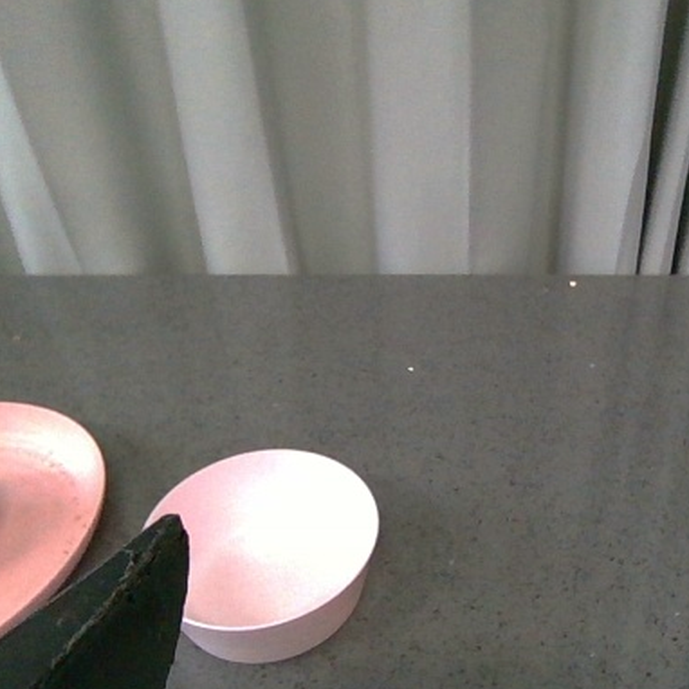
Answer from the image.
- TCP lateral offset to the bowl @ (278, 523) (centimeters): 9.4 to the left
- gripper advance to level with the bowl (centimeters): 24.1
